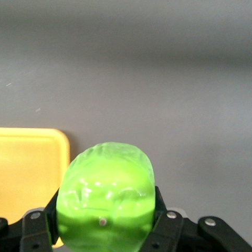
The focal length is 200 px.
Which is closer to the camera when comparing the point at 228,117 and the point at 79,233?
the point at 79,233

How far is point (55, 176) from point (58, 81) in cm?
20.6

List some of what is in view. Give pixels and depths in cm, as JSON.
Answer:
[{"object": "apple", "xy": [105, 197], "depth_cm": 10.9}]

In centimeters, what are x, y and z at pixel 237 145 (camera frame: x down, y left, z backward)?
(4.2, -23.9, -44.3)

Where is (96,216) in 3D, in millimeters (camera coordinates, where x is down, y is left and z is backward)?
(49, 16, -108)

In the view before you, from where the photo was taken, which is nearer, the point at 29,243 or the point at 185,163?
the point at 29,243

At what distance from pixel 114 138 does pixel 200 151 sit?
7.32 inches

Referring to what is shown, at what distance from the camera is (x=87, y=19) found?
40.2cm

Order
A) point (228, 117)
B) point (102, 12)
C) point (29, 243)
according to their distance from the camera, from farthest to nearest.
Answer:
point (228, 117), point (102, 12), point (29, 243)

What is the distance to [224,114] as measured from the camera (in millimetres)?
434

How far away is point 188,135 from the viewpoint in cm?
43.7

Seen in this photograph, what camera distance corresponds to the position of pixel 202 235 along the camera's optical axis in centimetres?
10.4

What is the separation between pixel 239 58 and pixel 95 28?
11.69 inches

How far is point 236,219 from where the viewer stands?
46.5 centimetres

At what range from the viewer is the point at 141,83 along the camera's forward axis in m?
0.421

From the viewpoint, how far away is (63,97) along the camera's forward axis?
420 mm

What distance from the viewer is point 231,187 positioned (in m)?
0.455

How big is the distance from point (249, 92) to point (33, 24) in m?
0.462
